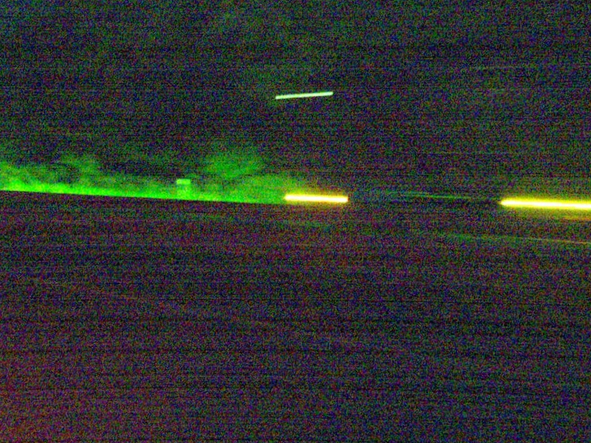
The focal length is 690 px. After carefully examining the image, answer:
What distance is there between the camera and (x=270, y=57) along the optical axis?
37.5 meters

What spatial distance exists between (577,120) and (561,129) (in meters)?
0.31

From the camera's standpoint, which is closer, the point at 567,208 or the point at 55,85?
the point at 567,208

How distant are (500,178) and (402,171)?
2058 millimetres

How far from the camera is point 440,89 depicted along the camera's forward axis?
14533 mm

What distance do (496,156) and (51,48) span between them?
5027cm

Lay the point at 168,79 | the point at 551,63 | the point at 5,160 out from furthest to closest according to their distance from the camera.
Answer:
the point at 168,79, the point at 5,160, the point at 551,63

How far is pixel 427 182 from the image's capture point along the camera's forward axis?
1489 cm

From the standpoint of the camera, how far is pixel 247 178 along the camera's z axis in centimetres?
3434

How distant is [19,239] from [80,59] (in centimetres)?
4658

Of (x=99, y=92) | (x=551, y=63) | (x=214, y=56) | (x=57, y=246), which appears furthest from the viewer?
(x=99, y=92)

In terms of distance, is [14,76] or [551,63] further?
[14,76]

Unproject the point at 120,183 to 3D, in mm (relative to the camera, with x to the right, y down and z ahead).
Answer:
(-9367, -1925, 36196)

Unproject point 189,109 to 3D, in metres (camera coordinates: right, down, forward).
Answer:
(-8.60, -8.79, 54.91)

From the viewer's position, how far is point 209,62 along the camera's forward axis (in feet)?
145

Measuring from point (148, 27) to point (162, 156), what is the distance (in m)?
13.3

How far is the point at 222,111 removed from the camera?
46.1 m

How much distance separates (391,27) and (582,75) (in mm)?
29369

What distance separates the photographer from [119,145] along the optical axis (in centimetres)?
4576

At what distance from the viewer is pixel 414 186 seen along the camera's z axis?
15.1 meters

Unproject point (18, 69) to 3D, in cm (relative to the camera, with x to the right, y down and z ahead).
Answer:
(-2548, -1345, 6003)

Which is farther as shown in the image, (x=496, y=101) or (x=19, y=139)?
(x=19, y=139)

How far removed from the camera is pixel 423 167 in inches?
585
